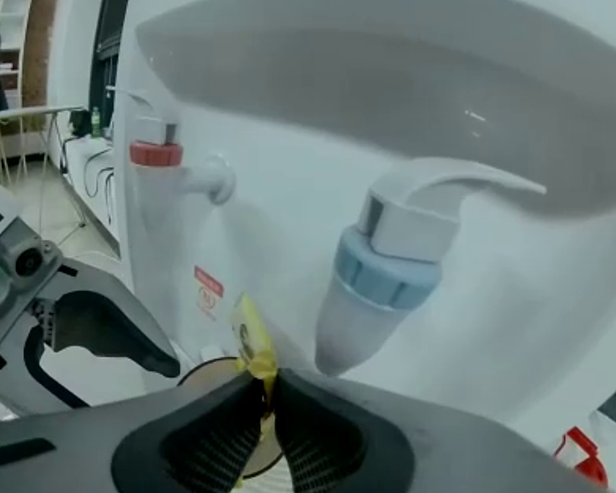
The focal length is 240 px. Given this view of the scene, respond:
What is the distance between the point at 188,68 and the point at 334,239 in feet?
0.45

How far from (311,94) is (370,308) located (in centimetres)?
9.4

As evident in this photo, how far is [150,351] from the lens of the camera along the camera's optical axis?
138 millimetres

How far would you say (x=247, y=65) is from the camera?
0.344 ft

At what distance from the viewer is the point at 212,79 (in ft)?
0.39

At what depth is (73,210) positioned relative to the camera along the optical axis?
110.8cm

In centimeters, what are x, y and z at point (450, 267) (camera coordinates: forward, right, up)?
(9.1, 5.8, -0.8)

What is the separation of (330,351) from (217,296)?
0.13 metres

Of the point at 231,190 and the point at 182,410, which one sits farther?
the point at 231,190

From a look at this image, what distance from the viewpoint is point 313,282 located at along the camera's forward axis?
0.13 m

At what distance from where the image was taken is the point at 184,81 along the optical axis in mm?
123

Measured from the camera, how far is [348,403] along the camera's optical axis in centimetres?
7.0

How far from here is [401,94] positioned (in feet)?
0.27

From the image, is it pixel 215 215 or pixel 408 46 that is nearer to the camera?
pixel 408 46

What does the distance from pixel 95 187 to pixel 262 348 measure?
1.34 meters

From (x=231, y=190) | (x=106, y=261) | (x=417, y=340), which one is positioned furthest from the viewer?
(x=106, y=261)

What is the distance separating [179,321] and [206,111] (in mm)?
204

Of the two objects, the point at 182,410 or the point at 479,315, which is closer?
the point at 182,410

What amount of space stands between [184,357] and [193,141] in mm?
232

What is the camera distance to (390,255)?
5.4 cm

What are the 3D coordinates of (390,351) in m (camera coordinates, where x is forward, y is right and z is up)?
(0.113, 0.042, -0.052)

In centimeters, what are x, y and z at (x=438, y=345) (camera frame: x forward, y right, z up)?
(10.1, 6.1, -4.4)

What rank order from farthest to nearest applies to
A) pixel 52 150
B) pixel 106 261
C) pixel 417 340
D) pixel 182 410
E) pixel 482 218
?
pixel 52 150 → pixel 106 261 → pixel 417 340 → pixel 482 218 → pixel 182 410
